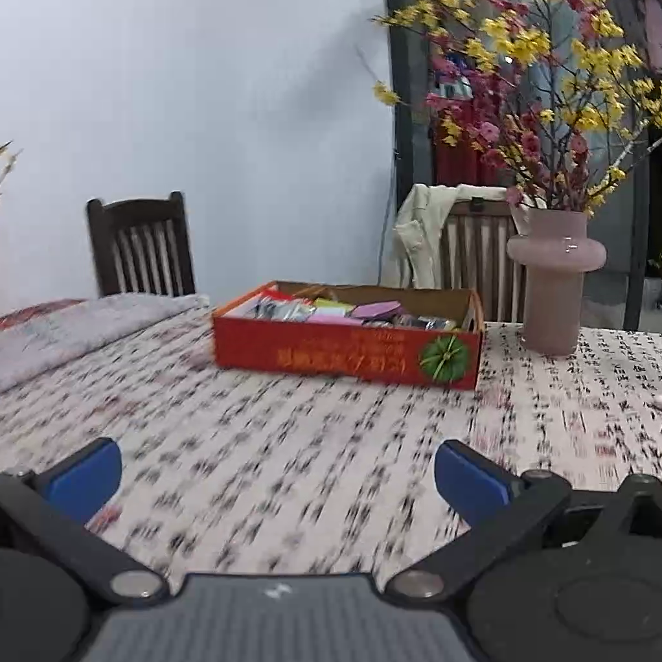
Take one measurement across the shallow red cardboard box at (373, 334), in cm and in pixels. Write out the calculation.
Real size ≈ 32.1 cm
Opposite edges: (213, 327), (482, 340)
Apparent size = √((482 - 213)² + (340 - 327)²) = 269 px
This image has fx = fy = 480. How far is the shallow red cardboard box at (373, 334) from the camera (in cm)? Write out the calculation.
Depth = focal length · real size / apparent size = 480 · 32.1 / 269 = 57.3 cm
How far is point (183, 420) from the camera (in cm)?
47.7
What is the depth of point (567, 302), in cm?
58.1
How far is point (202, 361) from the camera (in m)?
0.638
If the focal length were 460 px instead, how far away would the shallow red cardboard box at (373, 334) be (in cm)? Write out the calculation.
Depth = focal length · real size / apparent size = 460 · 32.1 / 269 = 54.9 cm
